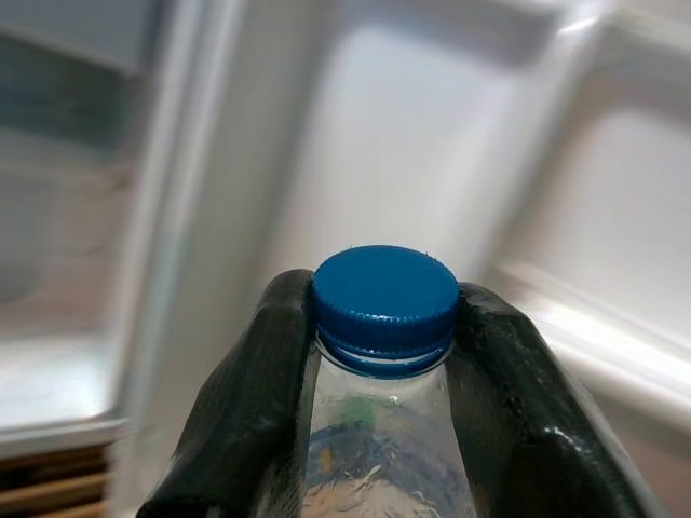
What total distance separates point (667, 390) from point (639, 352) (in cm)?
1.7

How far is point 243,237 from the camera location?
26.1 cm

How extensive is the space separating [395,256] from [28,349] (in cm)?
47.6

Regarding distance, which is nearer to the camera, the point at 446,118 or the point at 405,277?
the point at 405,277

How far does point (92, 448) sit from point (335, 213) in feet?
1.075

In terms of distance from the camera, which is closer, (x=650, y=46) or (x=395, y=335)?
(x=395, y=335)

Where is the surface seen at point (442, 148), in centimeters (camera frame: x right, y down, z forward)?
(5.4, -5.9, 24.2)

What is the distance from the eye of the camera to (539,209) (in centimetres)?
21.1

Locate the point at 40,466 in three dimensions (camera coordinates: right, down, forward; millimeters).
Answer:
(-262, 183, 376)

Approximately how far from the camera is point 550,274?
0.701ft

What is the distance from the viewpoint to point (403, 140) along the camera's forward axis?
0.248 meters

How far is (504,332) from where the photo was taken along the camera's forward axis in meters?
0.070

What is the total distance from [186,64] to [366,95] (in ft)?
0.463

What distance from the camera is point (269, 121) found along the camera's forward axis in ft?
0.785

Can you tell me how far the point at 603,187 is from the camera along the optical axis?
0.207 m

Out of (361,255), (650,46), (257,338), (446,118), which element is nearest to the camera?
(257,338)

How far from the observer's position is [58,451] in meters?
0.381

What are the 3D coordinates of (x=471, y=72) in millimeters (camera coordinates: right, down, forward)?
(66, -96, 230)

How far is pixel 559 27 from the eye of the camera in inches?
7.42

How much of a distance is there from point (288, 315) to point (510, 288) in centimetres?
16.0

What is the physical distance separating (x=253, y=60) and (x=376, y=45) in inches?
2.73

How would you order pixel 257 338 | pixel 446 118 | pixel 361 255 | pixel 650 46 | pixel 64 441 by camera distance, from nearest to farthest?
1. pixel 257 338
2. pixel 361 255
3. pixel 650 46
4. pixel 446 118
5. pixel 64 441

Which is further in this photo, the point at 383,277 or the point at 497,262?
the point at 497,262
